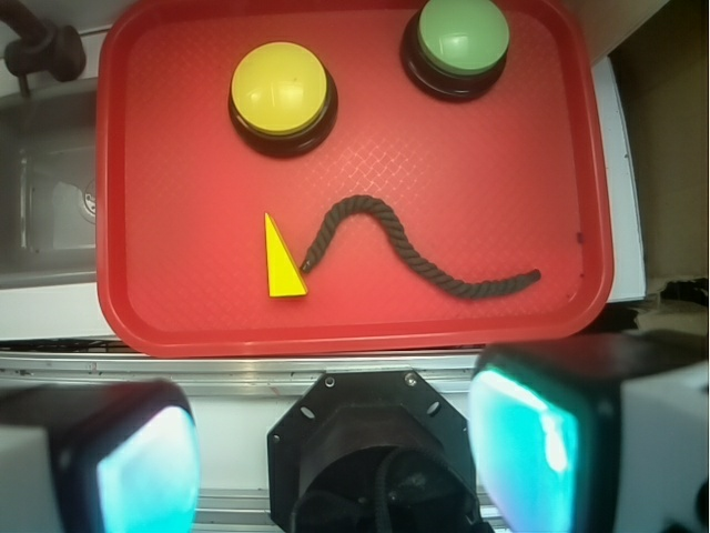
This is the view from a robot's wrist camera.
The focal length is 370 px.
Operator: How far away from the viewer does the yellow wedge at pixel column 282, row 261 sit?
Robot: 0.269 meters
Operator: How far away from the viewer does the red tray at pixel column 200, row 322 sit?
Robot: 0.298 meters
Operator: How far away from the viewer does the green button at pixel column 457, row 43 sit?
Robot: 0.271 meters
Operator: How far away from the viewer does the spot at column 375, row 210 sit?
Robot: 0.288 meters
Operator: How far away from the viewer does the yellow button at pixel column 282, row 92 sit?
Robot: 0.265 meters
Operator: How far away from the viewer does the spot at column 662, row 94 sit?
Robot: 0.278 meters
